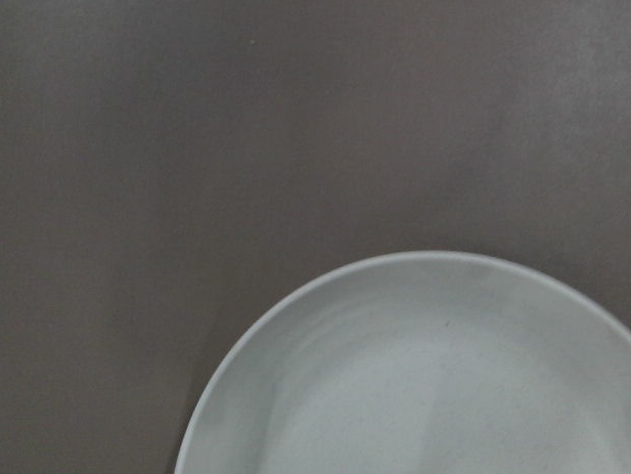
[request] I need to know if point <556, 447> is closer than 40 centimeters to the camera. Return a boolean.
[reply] True
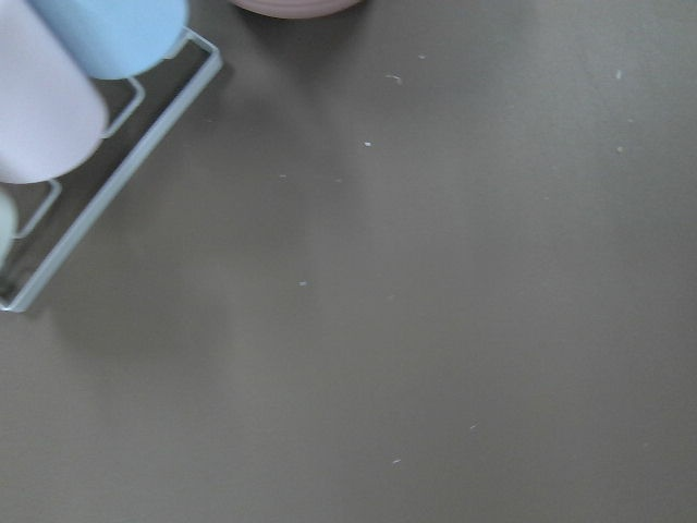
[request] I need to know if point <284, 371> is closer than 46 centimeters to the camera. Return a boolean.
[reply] True
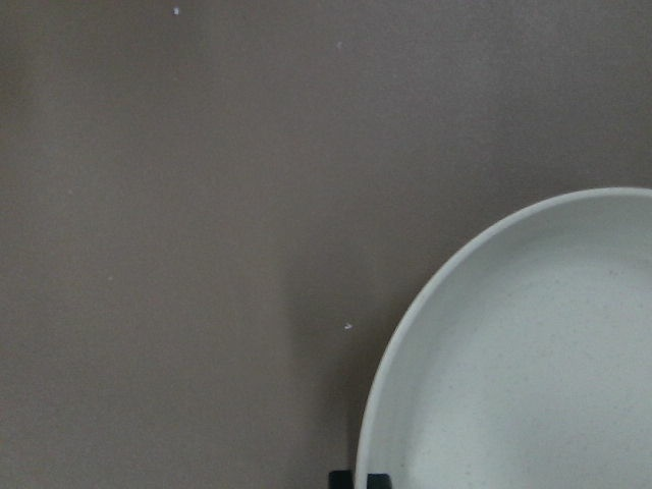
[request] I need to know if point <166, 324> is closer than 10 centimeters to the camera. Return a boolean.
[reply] False
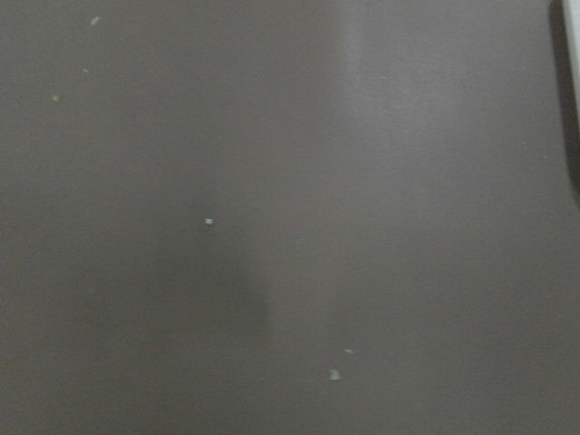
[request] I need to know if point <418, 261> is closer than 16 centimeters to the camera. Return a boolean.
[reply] False
